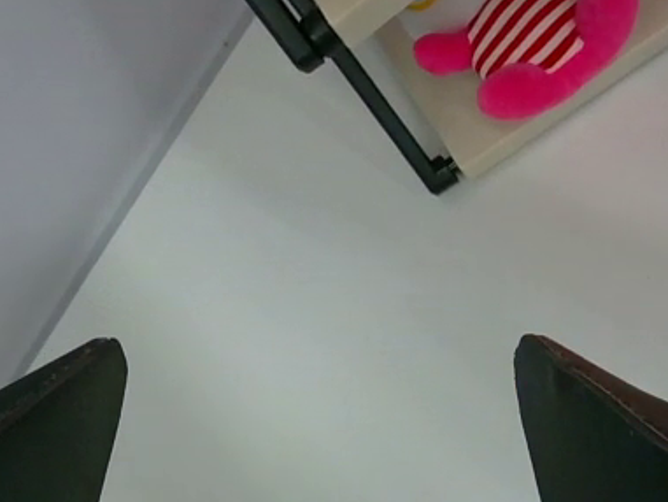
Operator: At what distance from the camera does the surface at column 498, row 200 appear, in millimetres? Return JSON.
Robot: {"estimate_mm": 518}
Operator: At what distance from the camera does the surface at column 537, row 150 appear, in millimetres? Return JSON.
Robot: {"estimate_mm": 514}
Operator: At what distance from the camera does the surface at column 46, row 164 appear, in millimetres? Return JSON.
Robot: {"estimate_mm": 641}
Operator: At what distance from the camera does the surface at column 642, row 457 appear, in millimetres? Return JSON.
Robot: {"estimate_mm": 90}
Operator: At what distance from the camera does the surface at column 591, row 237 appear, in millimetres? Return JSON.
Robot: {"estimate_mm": 480}
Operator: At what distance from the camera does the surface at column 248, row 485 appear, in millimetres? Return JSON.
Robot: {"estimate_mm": 557}
